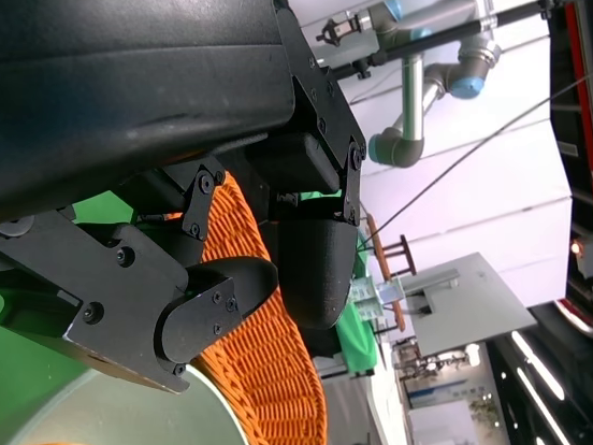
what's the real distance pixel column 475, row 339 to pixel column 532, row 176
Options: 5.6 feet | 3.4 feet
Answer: 3.4 feet
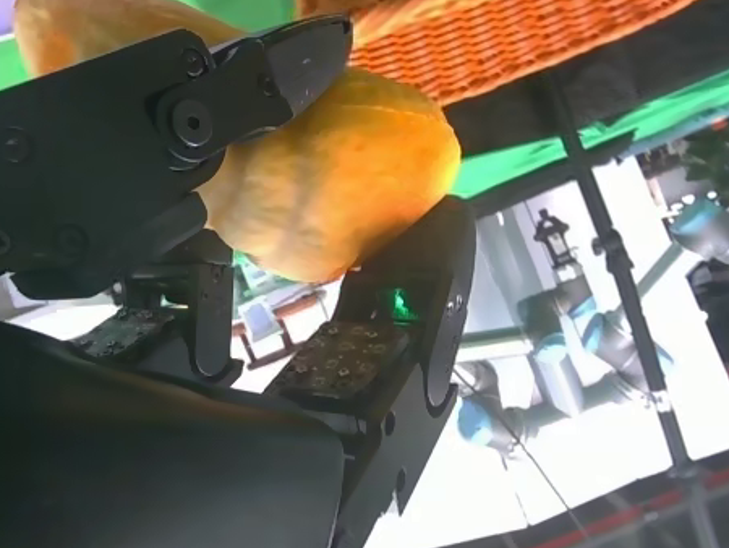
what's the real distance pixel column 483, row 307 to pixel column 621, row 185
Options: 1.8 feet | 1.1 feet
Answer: 1.8 feet
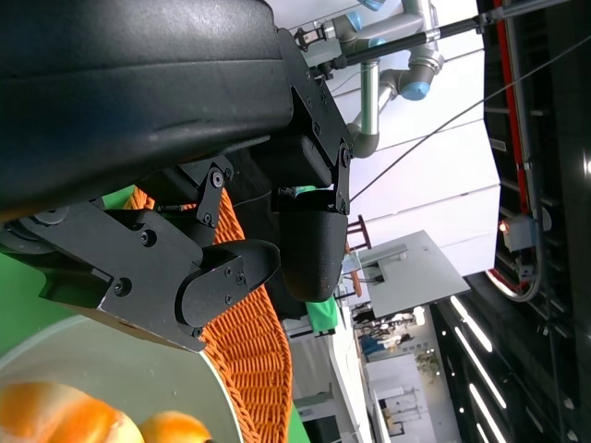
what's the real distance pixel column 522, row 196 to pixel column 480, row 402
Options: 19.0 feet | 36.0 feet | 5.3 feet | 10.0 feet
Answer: 10.0 feet
